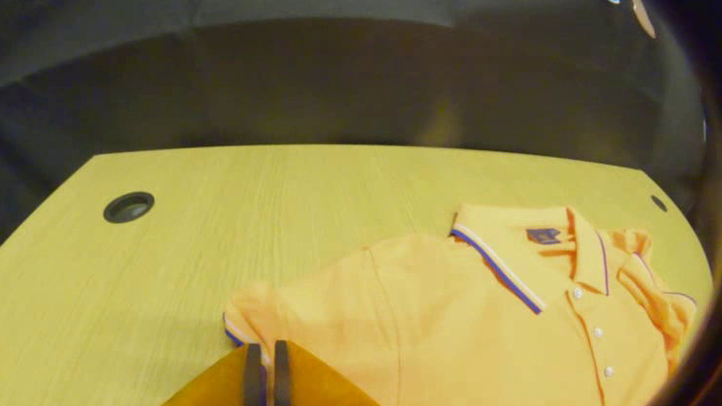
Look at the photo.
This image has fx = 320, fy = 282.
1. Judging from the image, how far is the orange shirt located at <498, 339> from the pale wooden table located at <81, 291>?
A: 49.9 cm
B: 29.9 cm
B: 29.9 cm
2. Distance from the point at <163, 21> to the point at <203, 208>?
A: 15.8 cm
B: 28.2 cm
B: 28.2 cm
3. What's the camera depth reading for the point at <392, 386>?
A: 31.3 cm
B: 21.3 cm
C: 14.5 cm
C: 14.5 cm
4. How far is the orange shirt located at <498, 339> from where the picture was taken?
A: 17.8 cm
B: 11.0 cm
A: 17.8 cm
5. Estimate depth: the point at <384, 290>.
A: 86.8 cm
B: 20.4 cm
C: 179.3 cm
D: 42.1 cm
B: 20.4 cm
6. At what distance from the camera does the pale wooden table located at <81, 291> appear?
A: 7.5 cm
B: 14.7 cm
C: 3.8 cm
B: 14.7 cm
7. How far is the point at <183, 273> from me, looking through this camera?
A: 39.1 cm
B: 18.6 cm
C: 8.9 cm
B: 18.6 cm
